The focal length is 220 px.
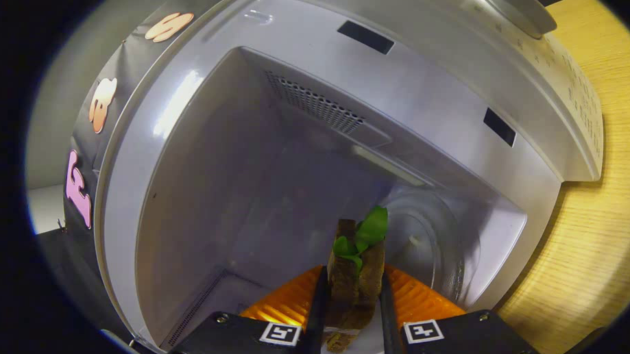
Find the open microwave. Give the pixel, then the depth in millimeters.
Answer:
(389, 87), 77 millimeters

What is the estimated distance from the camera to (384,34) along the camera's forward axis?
0.071 meters

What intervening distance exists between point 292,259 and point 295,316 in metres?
0.234

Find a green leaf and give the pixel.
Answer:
(368, 231)

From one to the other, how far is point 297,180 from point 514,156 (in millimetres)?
244

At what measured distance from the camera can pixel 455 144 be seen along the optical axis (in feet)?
0.265

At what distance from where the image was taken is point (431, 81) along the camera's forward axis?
0.075 meters

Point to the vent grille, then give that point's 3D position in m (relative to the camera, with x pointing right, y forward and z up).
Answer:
[317,105], at (0.000, 0.112, 0.043)

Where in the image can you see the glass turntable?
(437, 245)

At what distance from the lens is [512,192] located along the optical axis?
0.084m

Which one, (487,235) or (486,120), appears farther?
(487,235)

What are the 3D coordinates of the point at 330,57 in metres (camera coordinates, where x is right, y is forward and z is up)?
(0.004, 0.074, 0.052)

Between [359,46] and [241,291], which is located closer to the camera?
[359,46]

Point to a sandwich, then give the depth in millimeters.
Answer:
(356, 279), 104 millimeters

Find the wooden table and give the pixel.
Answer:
(622, 211)

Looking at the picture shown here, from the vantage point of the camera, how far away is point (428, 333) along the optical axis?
0.053 m

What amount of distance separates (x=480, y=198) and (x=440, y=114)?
0.077 meters

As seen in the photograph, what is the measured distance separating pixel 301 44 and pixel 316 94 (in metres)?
0.030

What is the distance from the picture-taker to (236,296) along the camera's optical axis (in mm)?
266

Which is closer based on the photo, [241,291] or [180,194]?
[180,194]

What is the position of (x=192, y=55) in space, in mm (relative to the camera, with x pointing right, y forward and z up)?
(-54, 70, 57)

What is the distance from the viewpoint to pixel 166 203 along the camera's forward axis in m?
0.095

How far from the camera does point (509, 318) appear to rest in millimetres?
73
